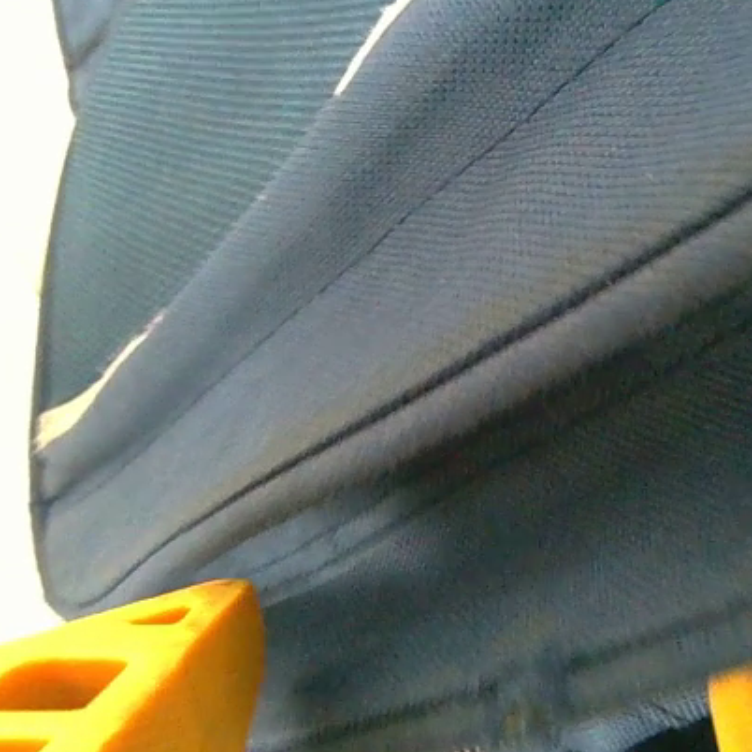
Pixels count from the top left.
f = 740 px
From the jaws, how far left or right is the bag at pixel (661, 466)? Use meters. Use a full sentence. Laterally, the bag lies away from the gripper tips by 0.018 metres to the right.
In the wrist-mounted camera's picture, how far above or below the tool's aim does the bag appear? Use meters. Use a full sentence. On the wrist cam picture, the bag is away from where the fingers aim, vertically, by 0.027 metres up.
